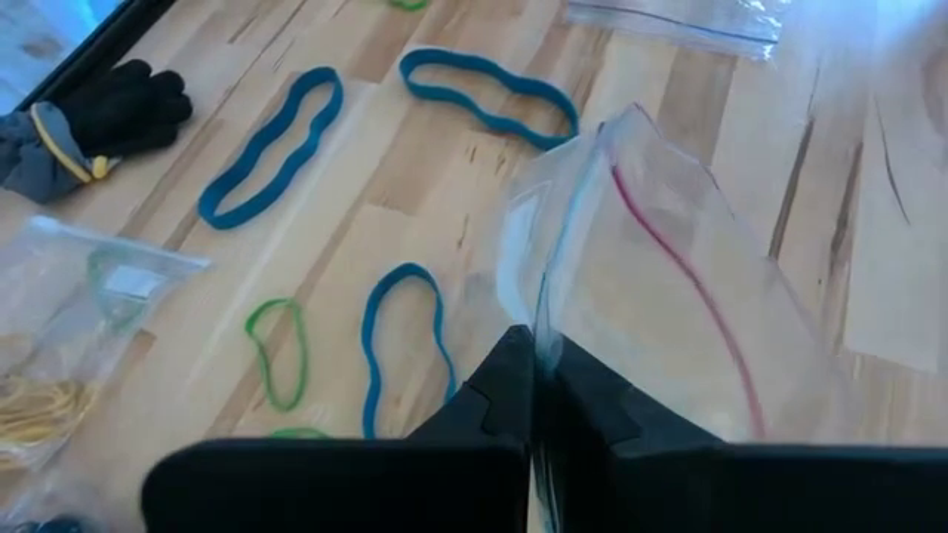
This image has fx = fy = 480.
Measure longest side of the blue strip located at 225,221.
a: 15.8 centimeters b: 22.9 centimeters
a
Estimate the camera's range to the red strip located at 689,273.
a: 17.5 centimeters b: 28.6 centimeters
b
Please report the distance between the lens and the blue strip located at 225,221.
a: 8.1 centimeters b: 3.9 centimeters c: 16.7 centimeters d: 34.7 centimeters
d
